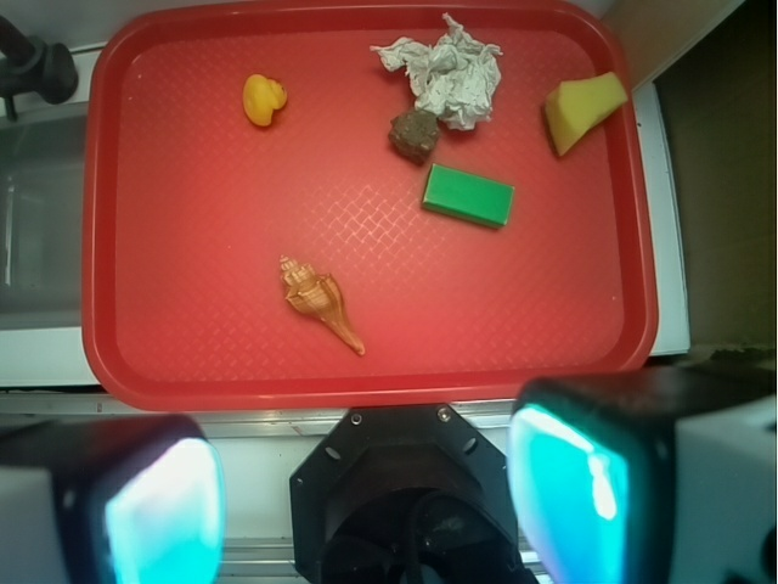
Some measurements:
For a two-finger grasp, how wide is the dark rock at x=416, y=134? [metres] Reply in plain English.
The dark rock at x=416, y=134 has a width of 0.035 metres.
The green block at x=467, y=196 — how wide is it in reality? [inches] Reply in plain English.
Measured across, the green block at x=467, y=196 comes to 1.3 inches.
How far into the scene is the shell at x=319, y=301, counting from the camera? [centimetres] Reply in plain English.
The estimated depth of the shell at x=319, y=301 from the camera is 27.1 centimetres.
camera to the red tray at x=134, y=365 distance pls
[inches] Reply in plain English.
The range from the camera to the red tray at x=134, y=365 is 11.0 inches.
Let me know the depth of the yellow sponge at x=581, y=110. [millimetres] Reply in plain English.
The yellow sponge at x=581, y=110 sits 275 millimetres from the camera.
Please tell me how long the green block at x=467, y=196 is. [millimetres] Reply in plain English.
The overall length of the green block at x=467, y=196 works out to 62 millimetres.
